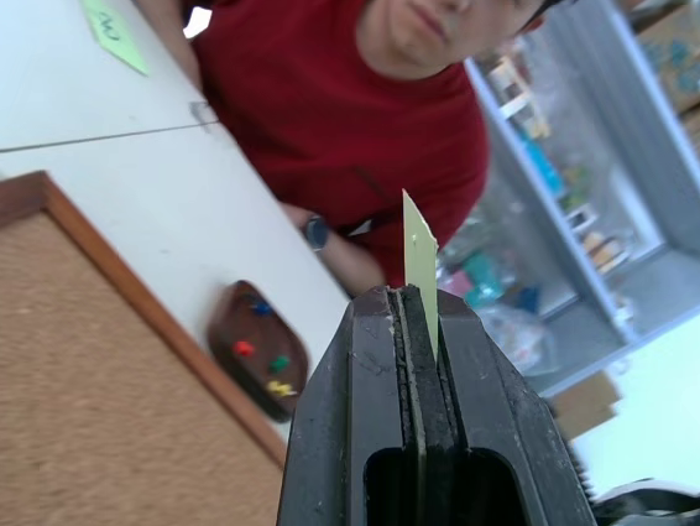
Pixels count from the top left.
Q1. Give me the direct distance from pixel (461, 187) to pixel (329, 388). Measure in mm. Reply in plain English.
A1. Around 738mm.

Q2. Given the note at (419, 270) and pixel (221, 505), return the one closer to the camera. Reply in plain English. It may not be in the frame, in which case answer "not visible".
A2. Should be the note at (419, 270).

